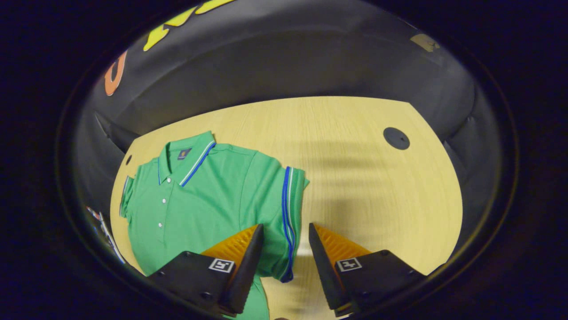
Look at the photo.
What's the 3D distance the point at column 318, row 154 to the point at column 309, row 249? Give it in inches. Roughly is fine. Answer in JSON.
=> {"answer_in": 6}
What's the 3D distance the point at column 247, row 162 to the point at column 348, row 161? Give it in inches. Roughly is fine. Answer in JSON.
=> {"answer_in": 6}
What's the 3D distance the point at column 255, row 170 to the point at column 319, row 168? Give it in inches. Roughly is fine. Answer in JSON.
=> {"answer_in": 4}
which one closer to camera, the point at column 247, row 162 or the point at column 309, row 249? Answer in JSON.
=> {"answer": "point at column 309, row 249"}
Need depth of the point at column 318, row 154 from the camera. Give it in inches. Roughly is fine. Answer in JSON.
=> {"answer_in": 8}
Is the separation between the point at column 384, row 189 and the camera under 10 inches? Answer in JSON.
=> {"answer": true}
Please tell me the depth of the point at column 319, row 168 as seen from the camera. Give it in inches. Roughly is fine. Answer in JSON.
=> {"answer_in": 7}
